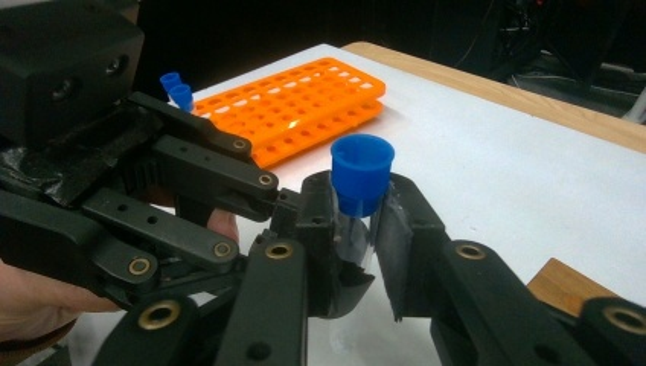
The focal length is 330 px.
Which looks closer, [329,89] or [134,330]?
[134,330]

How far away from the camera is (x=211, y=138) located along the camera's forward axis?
139 mm

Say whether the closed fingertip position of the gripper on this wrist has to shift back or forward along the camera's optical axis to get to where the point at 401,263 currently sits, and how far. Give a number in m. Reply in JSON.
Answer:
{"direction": "back", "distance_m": 0.034}

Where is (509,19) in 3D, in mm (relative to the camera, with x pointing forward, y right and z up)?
(1613, 920, 803)

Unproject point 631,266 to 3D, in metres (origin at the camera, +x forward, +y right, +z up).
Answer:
(0.242, 0.227, -0.061)

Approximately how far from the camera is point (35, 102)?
96 millimetres

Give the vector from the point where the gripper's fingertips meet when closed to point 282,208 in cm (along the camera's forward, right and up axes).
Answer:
(1.5, -2.4, -0.3)

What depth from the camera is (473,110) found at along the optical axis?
418mm

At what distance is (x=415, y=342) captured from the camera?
215mm

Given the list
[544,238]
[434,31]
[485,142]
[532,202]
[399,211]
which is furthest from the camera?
[434,31]

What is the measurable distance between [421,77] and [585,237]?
35.8 centimetres

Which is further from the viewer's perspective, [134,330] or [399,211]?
[399,211]

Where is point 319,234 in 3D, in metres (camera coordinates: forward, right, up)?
(0.073, -0.001, -0.011)

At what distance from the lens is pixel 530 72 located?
1821 mm

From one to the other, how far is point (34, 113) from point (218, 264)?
70 mm

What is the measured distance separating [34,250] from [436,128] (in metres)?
0.381

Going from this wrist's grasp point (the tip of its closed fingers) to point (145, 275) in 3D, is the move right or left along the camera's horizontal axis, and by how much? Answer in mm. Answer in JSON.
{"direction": "left", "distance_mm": 56}

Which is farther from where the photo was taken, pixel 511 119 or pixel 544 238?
pixel 511 119

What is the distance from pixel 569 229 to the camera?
0.271 metres

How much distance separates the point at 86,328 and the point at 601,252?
1.286ft

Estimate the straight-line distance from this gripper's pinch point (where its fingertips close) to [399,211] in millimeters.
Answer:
34

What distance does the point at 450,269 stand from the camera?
0.065 meters

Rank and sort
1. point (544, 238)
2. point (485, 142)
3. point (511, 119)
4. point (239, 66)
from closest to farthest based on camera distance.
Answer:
1. point (544, 238)
2. point (485, 142)
3. point (511, 119)
4. point (239, 66)

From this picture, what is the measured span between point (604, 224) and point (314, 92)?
0.303 metres

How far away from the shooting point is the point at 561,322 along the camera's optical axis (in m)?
0.061

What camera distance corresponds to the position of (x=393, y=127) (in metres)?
0.405

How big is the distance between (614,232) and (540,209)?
0.053 m
